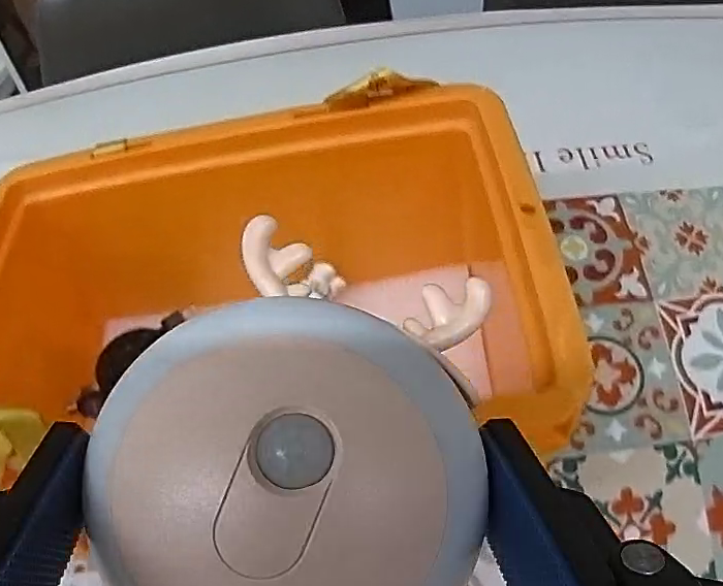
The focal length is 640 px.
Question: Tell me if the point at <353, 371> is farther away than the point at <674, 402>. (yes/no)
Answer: no

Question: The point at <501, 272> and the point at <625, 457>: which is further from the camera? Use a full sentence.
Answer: Of the point at <501, 272> and the point at <625, 457>, the more distant from the viewpoint is the point at <625, 457>.

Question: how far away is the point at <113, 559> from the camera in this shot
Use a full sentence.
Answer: The point at <113, 559> has a depth from the camera of 9.4 cm.

